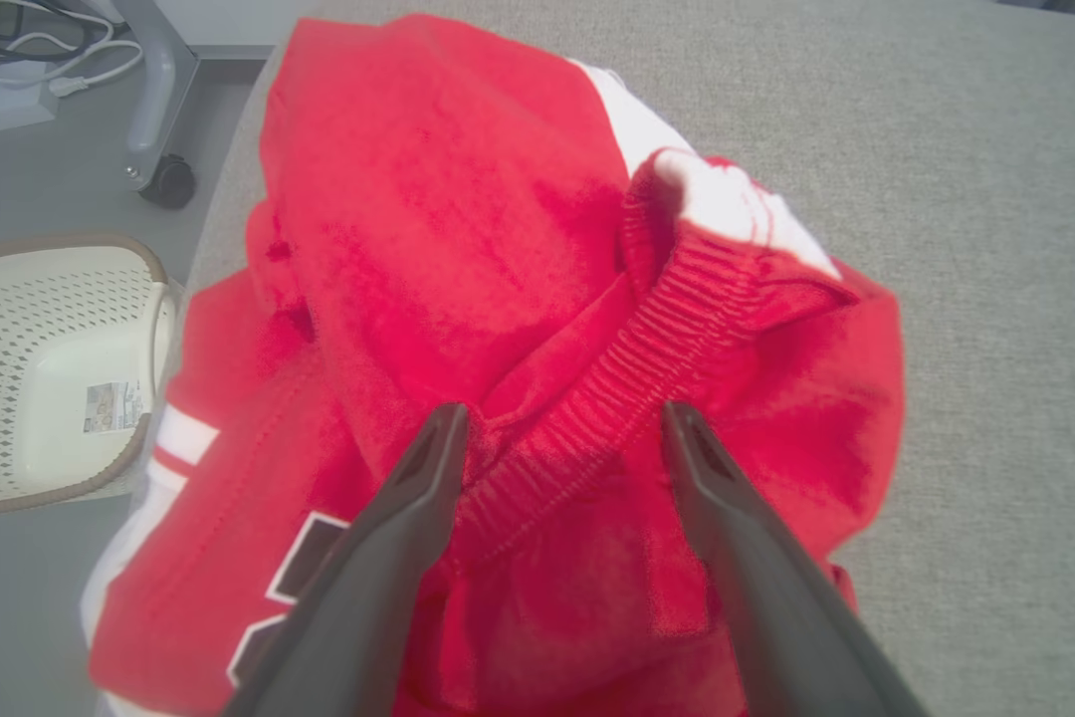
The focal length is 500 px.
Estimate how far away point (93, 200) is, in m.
0.592
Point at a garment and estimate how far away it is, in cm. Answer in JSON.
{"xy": [495, 250], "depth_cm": 10.7}
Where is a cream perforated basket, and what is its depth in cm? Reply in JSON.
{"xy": [38, 369], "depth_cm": 51.4}
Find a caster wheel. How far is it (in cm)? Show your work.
Location: (167, 184)
Edge pixels: (158, 205), (186, 163)
Span in the image = √((186 − 158)² + (205 − 163)²) = 50 px
True span ≈ 6.1 cm
Depth = focal length × true span / span in the image = 500 × 6.1 / 50 = 61.0 cm
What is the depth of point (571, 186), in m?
0.111
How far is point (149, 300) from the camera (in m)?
0.399
